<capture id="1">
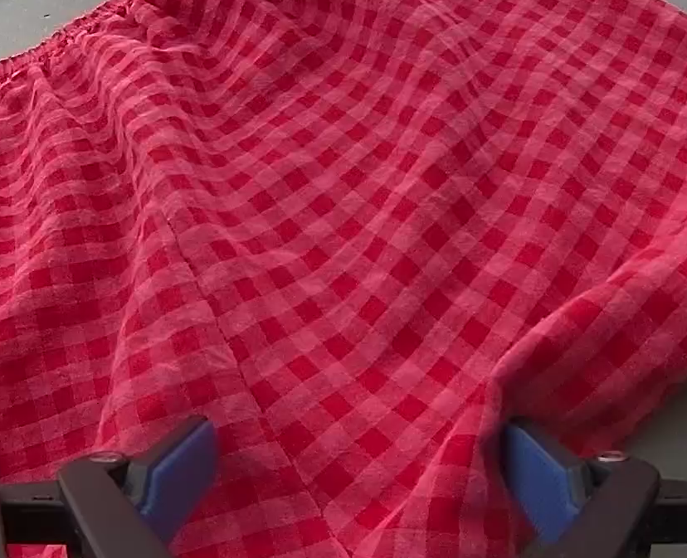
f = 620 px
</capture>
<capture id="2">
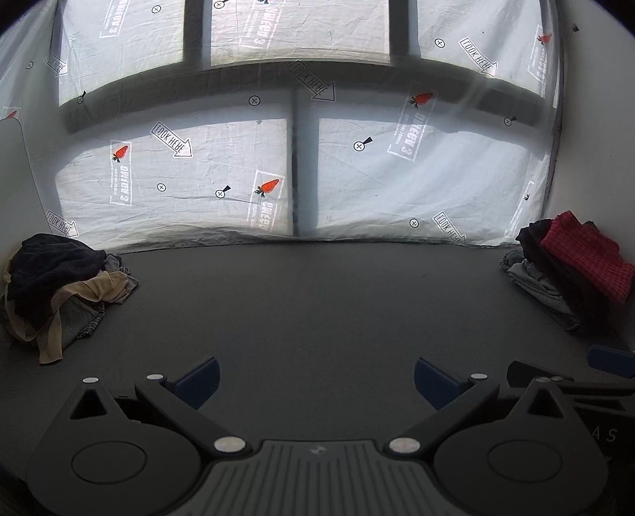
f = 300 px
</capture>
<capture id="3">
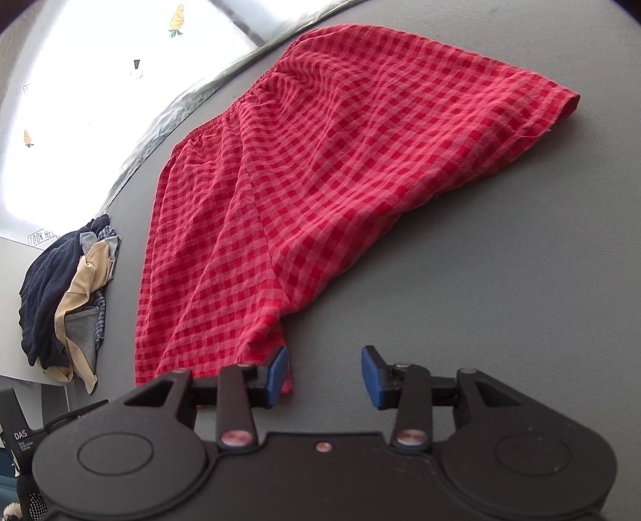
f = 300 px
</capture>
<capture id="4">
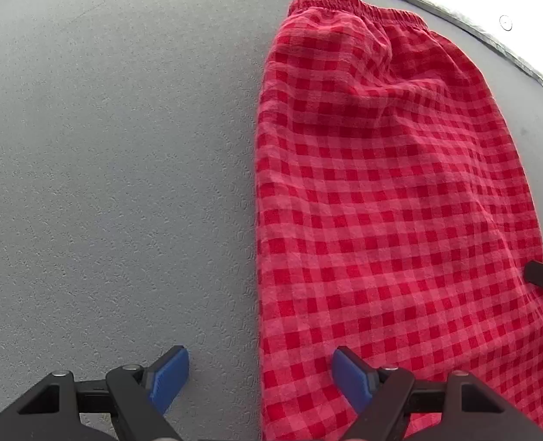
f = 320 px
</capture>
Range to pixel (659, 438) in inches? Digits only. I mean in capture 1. 6.5
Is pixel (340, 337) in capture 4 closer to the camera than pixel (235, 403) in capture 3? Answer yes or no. No
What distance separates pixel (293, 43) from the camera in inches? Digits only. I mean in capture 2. 21.4
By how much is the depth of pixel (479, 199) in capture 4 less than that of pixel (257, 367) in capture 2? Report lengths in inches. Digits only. 10.6
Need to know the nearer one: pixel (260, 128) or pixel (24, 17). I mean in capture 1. pixel (260, 128)
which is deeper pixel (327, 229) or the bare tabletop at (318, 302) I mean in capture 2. pixel (327, 229)
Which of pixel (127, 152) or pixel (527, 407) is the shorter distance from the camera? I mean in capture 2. pixel (527, 407)
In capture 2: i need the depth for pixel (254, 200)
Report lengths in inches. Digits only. 31.0
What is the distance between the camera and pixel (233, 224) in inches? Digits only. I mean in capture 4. 7.4
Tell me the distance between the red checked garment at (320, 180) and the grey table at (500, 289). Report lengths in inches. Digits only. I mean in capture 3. 6.5
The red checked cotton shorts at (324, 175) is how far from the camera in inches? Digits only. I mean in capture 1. 8.8
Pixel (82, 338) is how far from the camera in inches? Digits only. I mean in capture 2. 19.3
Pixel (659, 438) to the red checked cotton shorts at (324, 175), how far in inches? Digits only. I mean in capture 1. 5.7
